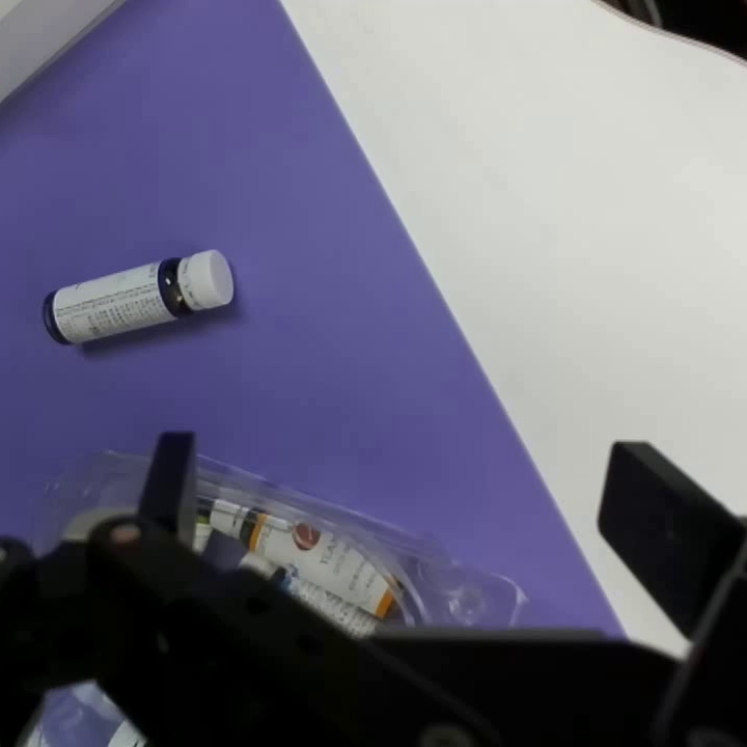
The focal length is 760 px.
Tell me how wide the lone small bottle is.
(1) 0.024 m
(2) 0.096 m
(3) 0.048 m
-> 1
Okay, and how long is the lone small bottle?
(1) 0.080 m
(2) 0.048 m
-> 1
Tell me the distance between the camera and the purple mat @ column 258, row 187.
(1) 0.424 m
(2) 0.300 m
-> 2
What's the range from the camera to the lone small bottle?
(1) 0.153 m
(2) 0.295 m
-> 2
